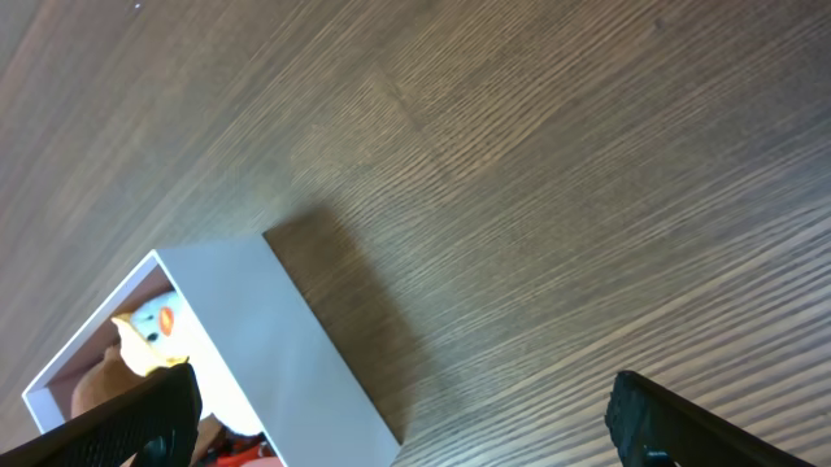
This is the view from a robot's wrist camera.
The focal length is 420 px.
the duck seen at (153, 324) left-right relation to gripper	left
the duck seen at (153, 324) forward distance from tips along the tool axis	15.3 cm
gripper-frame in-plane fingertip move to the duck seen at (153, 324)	17.1 cm to the left; 10.0 cm down
